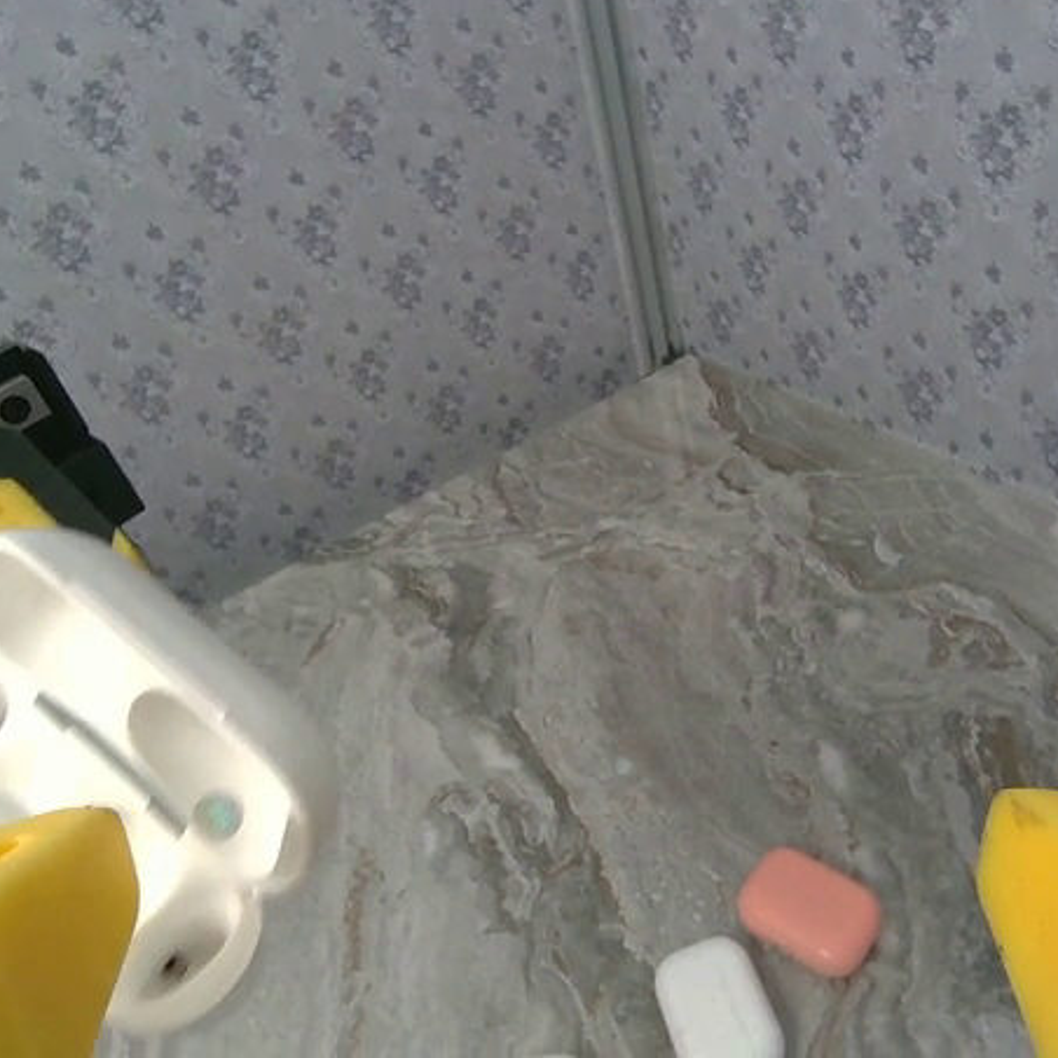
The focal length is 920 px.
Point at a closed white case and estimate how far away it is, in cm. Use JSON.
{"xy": [715, 1000], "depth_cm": 38.4}
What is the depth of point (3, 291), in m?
0.640
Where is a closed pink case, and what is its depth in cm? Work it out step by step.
Position in the image: (808, 914)
Edges: (784, 954), (835, 870)
Size in the image = √((835 − 784)² + (954 − 870)²) = 98 px
True size ≈ 4.4 cm
Distance from the camera = focal length × true size / size in the image = 920 × 4.4 / 98 = 41.3 cm
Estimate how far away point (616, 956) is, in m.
0.431
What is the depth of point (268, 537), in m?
0.821
